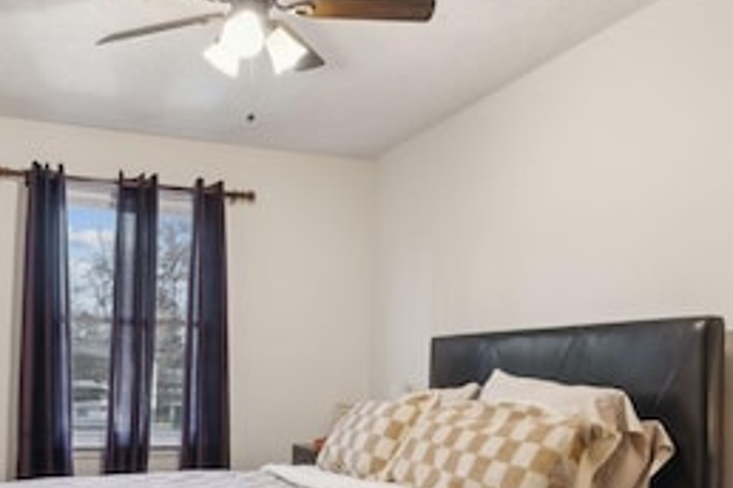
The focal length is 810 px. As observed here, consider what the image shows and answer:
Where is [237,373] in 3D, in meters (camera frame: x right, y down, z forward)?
(-0.76, 0.77, 4.65)

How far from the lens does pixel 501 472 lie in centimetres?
237

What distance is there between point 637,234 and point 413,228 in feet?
5.68

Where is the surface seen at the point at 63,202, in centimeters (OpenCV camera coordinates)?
(-161, -20, 428)

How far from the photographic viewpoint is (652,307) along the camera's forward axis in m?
2.96

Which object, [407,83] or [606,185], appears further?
[407,83]

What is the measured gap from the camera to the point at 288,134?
4636mm

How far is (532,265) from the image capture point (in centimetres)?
360

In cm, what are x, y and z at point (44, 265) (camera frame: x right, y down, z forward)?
(-170, 12, 417)

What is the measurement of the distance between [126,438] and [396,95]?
225cm

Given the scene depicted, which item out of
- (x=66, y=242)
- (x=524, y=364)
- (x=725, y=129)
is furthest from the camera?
(x=66, y=242)

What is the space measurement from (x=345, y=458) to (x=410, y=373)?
1393 mm

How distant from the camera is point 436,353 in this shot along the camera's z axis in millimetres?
4022

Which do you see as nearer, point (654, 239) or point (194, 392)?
point (654, 239)

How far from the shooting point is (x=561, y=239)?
3458mm

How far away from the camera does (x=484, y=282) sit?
154 inches

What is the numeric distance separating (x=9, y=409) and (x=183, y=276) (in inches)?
47.3

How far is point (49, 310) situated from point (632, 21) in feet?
9.81

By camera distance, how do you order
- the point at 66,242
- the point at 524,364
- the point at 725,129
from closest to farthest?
1. the point at 725,129
2. the point at 524,364
3. the point at 66,242

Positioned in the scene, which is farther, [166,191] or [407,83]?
[166,191]

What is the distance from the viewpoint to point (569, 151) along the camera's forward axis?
11.4 feet

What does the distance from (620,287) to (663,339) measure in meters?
0.42

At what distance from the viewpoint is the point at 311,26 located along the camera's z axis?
330 cm
